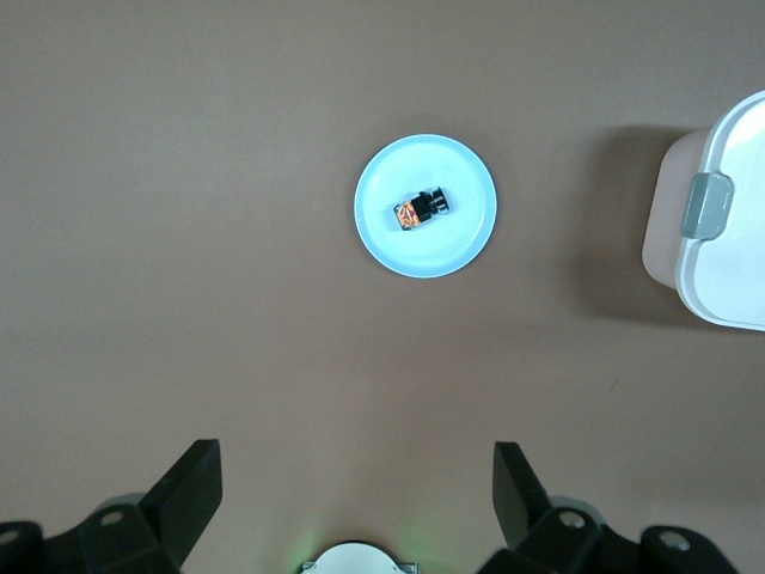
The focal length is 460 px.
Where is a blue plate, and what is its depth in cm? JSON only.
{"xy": [421, 162], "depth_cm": 60.5}
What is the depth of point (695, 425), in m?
0.669
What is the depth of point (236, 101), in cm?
60.7
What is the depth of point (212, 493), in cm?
14.4
